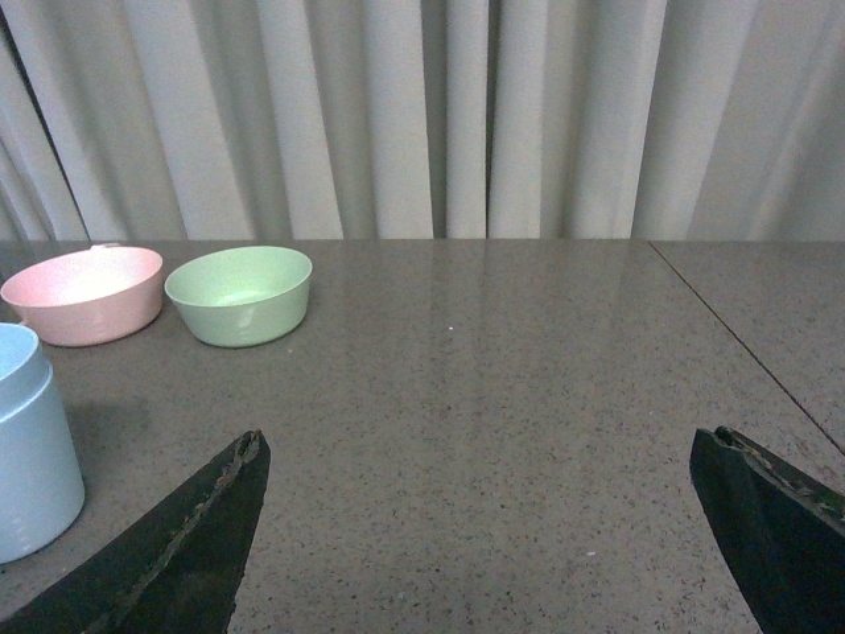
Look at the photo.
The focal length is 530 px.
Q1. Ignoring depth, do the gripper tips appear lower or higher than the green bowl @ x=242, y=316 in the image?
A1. Lower

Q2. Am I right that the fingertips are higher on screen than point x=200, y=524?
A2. Yes

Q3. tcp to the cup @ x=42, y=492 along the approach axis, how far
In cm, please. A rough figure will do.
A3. ~10 centimetres

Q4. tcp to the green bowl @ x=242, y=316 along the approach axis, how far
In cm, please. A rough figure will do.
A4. ~27 centimetres

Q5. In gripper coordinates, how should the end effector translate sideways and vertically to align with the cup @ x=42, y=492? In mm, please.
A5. Left 189 millimetres, down 124 millimetres

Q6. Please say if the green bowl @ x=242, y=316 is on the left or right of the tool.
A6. Left

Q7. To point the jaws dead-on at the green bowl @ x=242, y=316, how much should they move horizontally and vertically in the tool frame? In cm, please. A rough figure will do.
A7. Left 14 centimetres, down 12 centimetres

